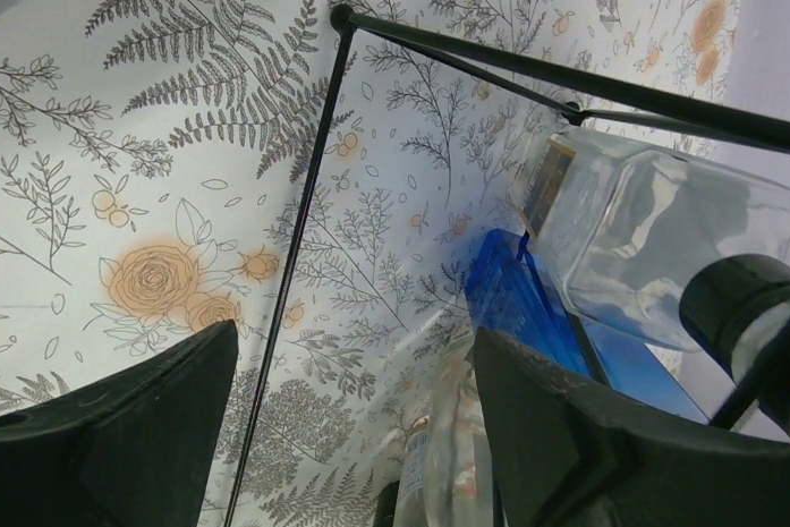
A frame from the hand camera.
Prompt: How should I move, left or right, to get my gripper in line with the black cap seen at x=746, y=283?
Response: right

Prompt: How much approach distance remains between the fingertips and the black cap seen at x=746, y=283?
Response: 5 millimeters

